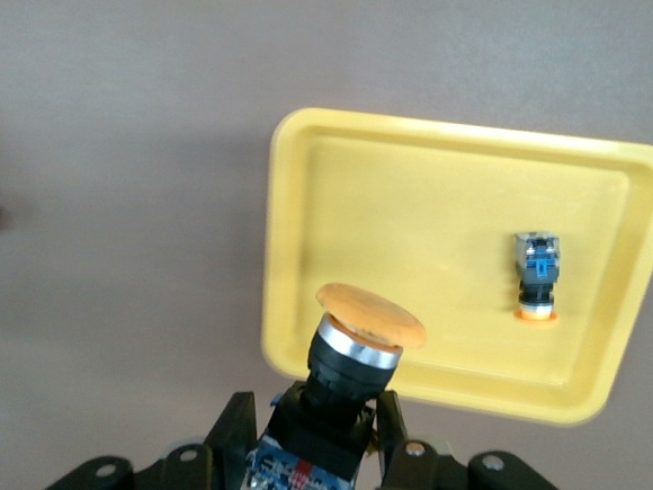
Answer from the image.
Operator: hey which is further back, the yellow-capped button at pixel 342,381 or the point at 610,365
Robot: point at 610,365
Operator: Which is more close to camera, the point at 463,72 or the point at 459,469?
Robot: point at 459,469
Operator: Estimate the distance from the camera to the point at 628,151. Report lengths in centimetres. Round it.
Robot: 33
Operator: Tell me if the point at 70,5 is beyond 80 centimeters from the camera. (Y/N)
Robot: N
